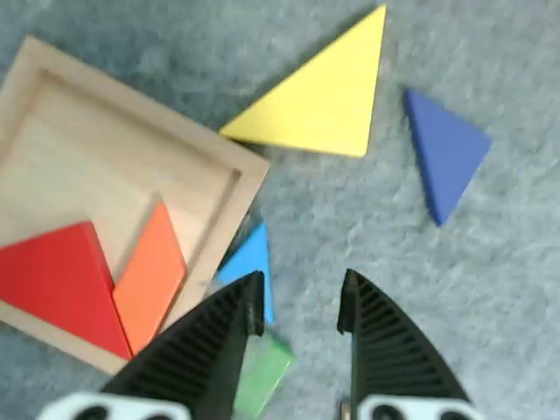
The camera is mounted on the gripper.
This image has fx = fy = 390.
The distance between the lens and the dark blue triangle near (x=446, y=148) is 7 inches.
The distance between the lens and pixel (x=262, y=256) is 7 inches.
The range from the camera to pixel (x=313, y=342) is 8 inches.
Relative to the camera, pixel (x=73, y=234) sits at a depth of 7 inches.
In camera coordinates, pixel (x=207, y=73) has a depth of 7 inches.
